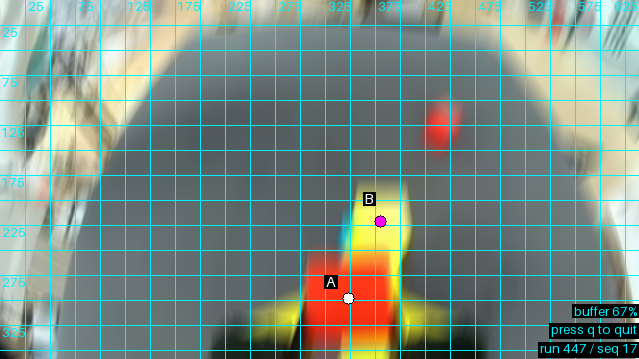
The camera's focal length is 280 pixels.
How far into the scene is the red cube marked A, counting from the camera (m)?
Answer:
0.100
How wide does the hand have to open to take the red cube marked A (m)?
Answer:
0.033
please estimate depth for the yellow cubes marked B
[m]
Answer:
0.156
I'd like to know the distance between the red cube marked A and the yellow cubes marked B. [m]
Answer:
0.063
